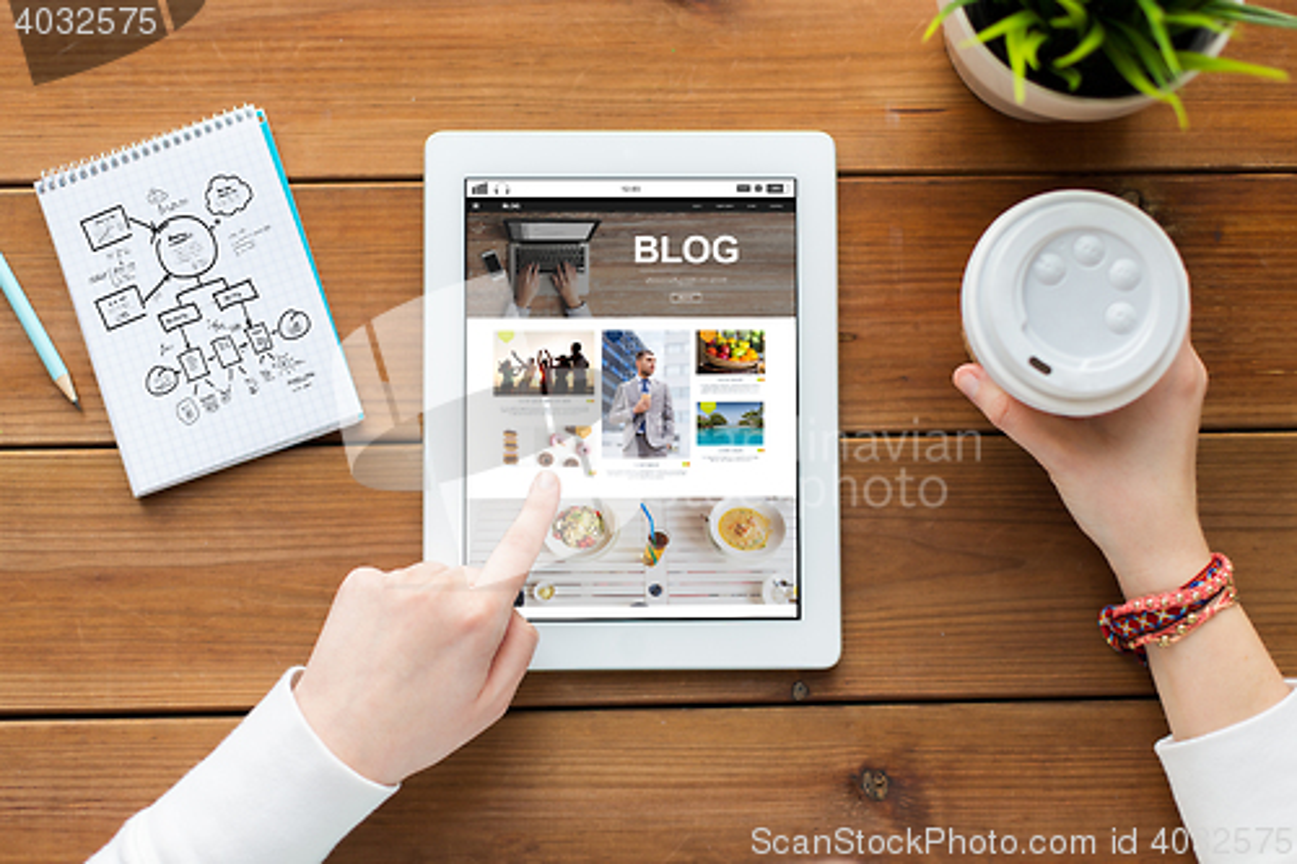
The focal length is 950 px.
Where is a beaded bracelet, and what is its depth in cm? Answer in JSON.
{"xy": [1168, 608], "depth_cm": 40.0}
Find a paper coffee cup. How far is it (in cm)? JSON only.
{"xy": [1075, 302], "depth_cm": 37.0}
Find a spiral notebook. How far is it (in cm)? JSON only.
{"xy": [198, 299], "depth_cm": 43.1}
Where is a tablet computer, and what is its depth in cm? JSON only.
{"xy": [642, 387], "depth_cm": 42.0}
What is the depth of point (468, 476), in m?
0.424
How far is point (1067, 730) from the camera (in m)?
0.437
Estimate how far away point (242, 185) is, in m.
0.433
